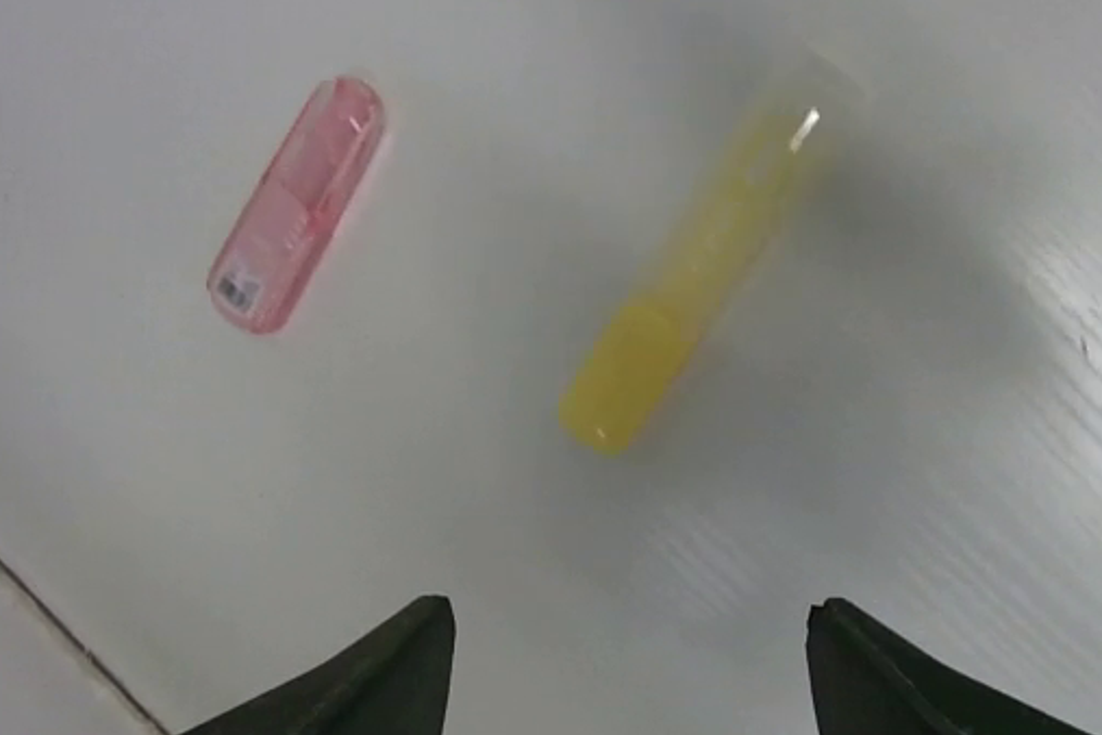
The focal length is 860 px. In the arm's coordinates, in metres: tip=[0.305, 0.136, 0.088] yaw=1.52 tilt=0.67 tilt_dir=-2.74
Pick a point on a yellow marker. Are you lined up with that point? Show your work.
Yellow marker: pixel (731, 218)
Where the gripper would land if it went straight down: (750, 478)
Offset right in the image ≈ -0.005 m
Offset up in the image ≈ 0.070 m
Image right, in the arm's axes = (cos(yaw), sin(yaw)) = (cos(1.52), sin(1.52)) = (0.051, 0.999)
Image up, in the arm's axes = (-sin(yaw), cos(yaw)) = (-0.999, 0.051)
Move = offset right × image right + offset up × image up = -0.005 × (0.051, 0.999) + 0.070 × (-0.999, 0.051) = (-0.070, -0.001) m
Target = tip + move = (0.305, 0.136) + (-0.070, -0.001) = (0.235, 0.135) m
Distance to move = √((-0.070)² + (-0.001)²) = 0.070 m
Lined up (within 0.02 m)? 0.070 ≥ 0.02, so no
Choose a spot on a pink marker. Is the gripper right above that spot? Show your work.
Pink marker: pixel (283, 231)
Where the gripper would land if it went straight down: (750, 478)
Offset right in the image ≈ -0.144 m
Offset up in the image ≈ 0.070 m
Image right, in the arm's axes = (cos(yaw), sin(yaw)) = (cos(1.52), sin(1.52)) = (0.051, 0.999)
Image up, in the arm's axes = (-sin(yaw), cos(yaw)) = (-0.999, 0.051)
Move = offset right × image right + offset up × image up = -0.144 × (0.051, 0.999) + 0.070 × (-0.999, 0.051) = (-0.077, -0.140) m
Target = tip + move = (0.305, 0.136) + (-0.077, -0.140) = (0.228, -0.004) m
Distance to move = √((-0.077)² + (-0.140)²) = 0.160 m
Lined up (within 0.02 m)? 0.160 ≥ 0.02, so no
